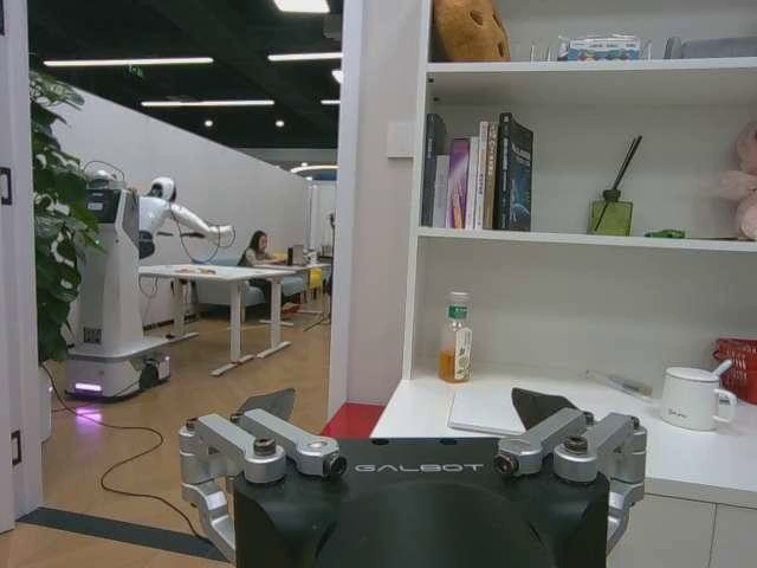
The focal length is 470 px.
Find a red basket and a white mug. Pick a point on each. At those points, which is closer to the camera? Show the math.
Red basket: pixel (739, 379), depth ≈ 101.2 cm
White mug: pixel (692, 405), depth ≈ 82.4 cm
Compare the depths: 82.4 < 101.2
Answer: white mug
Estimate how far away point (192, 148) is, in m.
5.47
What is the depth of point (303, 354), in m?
4.24
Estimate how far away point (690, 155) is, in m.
1.10
